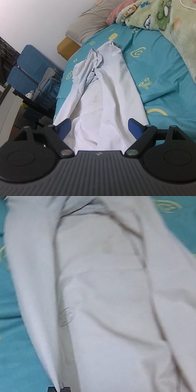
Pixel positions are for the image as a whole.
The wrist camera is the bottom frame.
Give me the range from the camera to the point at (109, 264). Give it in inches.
Looks like 14.2 in.
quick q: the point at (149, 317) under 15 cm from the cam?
no
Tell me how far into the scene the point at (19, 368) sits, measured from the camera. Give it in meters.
That's 0.269 m.
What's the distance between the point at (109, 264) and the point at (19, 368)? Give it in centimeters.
roughly 19.3 cm
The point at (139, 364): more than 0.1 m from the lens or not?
yes
